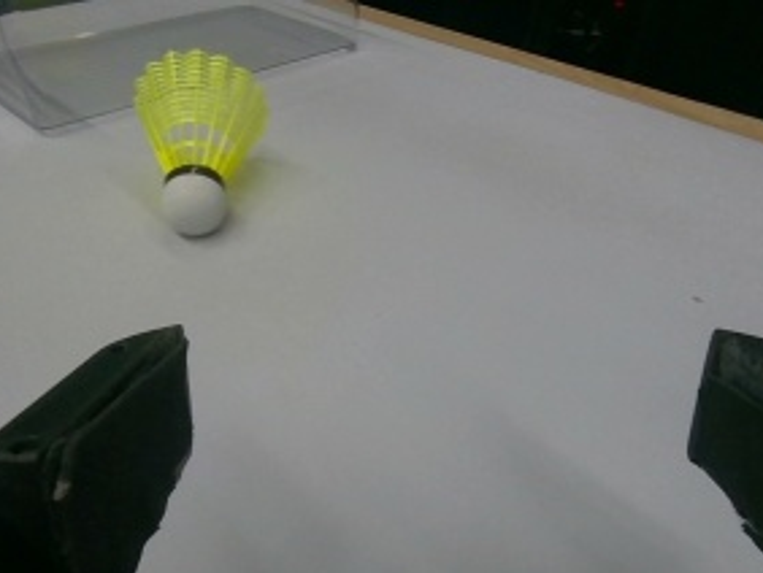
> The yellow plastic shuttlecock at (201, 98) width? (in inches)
Best guess: 2.1 in.
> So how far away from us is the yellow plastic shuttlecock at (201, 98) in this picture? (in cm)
Its depth is about 26.8 cm.
